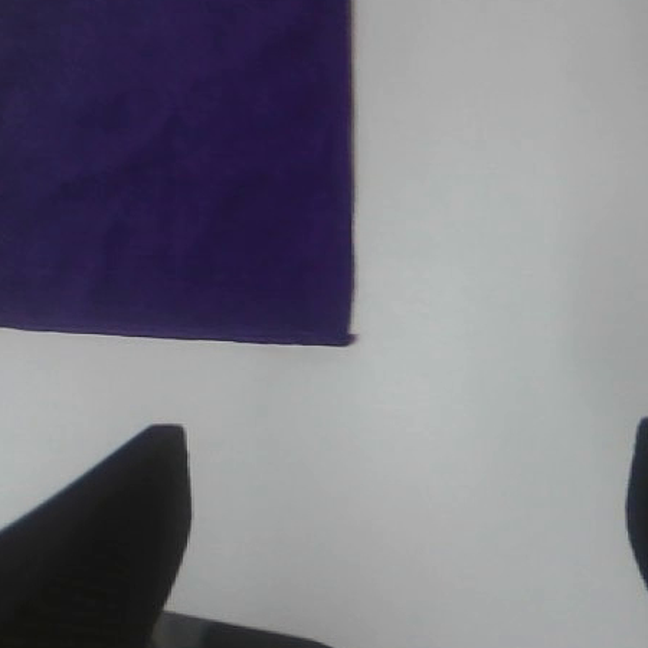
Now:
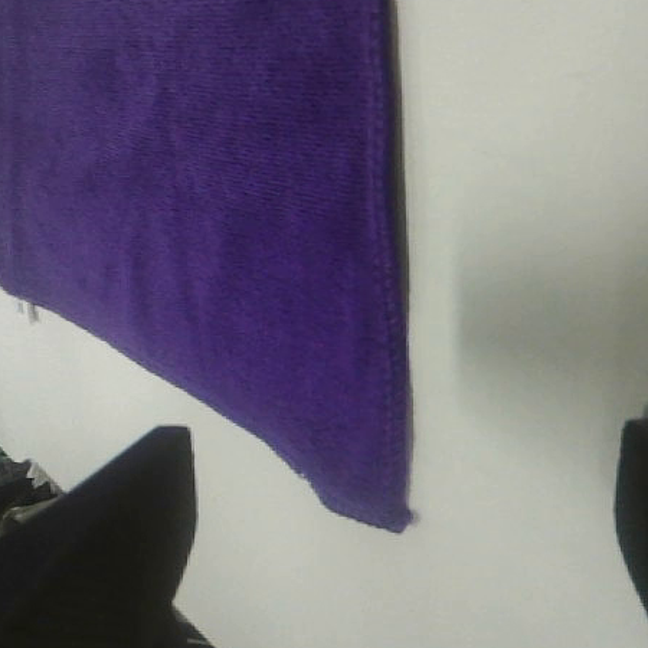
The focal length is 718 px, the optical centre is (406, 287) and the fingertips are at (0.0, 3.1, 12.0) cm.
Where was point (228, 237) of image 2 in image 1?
[220, 199]
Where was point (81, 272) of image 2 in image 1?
[21, 274]
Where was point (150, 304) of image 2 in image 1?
[117, 274]
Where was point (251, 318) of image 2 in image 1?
[231, 251]
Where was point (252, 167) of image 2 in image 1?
[249, 152]
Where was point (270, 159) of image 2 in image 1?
[264, 145]
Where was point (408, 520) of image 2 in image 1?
[350, 340]
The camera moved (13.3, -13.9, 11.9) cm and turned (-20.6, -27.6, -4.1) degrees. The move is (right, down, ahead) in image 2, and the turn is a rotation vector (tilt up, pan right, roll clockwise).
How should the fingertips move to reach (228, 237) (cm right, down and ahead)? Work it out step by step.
Match in image 1: (220, 199)
Lens distortion: small
With the camera's turn undone = (220, 199) rotated by (20.6, 27.6, 4.1) degrees = (594, -94)
Shift in x = 594 - 228 = 366 px
Pixels from centre = 594 - 406 = 188 px
Depth = (focal length × move right - pixels from centre × move ahead) / shift = (718 × 13.3 - 188 × 11.9) / 366 = (9549.4 - 2237.2) / 366 = 7312.2 / 366 = 20.0 cm
Right of the camera = (x - centre x) × depth / focal length = (228 - 406) × 20.0 / 718 = -5.0 cm
Down from the camera = (y - centre y) × depth / focal length = (237 - 287) × 20.0 / 718 = -1.4 cm
Offset = (right, down, depth) - fingertips = (-5.0, -1.4, 20.0) - (0.0, 3.1, 12.0) = (-5.0, -4.5, 8.0) cm
Between the fingers? no
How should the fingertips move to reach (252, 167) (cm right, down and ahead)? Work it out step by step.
Match in image 1: (249, 152)
Lens distortion: small
With the camera's turn undone = (249, 152) rotated by (20.6, 27.6, 4.1) degrees = (632, -158)
Shift in x = 632 - 252 = 380 px
Pixels from centre = 632 - 406 = 226 px
Depth = (focal length × move right - pixels from centre × move ahead) / shift = (718 × 13.3 - 226 × 11.9) / 380 = (9549.4 - 2689.4) / 380 = 6860 / 380 = 18.1 cm
Right of the camera = (x - centre x) × depth / focal length = (252 - 406) × 18.1 / 718 = -3.9 cm
Down from the camera = (y - centre y) × depth / focal length = (167 - 287) × 18.1 / 718 = -3.0 cm
Offset = (right, down, depth) - fingertips = (-3.9, -3.0, 18.1) - (0.0, 3.1, 12.0) = (-3.9, -6.1, 6.1) cm
Between the fingers? no
